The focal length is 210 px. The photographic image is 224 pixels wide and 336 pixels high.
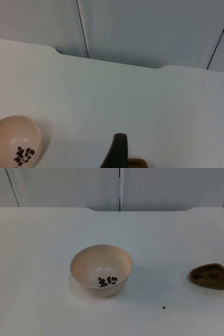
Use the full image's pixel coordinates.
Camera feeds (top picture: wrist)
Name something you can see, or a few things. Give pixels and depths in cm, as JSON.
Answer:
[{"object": "bowl", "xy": [19, 140], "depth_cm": 55.7}]

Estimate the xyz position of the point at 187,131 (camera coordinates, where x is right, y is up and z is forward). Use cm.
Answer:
(19.5, -10.6, 55.0)

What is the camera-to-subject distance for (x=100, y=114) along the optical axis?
0.596 meters

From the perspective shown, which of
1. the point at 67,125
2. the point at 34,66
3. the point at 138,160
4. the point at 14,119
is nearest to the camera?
the point at 138,160

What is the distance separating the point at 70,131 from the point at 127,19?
1.135 feet

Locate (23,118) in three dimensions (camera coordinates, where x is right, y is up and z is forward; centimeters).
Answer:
(-21.6, -6.9, 52.9)

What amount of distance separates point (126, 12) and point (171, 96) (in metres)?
0.267

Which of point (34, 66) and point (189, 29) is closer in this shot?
point (189, 29)

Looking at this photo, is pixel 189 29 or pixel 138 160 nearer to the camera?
pixel 138 160

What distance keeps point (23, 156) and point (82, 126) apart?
160 mm

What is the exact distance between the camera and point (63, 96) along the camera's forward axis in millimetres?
644

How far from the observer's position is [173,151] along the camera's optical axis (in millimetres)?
519

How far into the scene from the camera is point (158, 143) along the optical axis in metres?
0.534

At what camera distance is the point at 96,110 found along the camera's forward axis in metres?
0.605

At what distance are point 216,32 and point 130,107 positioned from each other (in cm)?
30.1

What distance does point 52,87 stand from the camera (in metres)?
0.668

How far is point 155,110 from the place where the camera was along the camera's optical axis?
595 mm

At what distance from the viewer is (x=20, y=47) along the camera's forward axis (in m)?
0.795
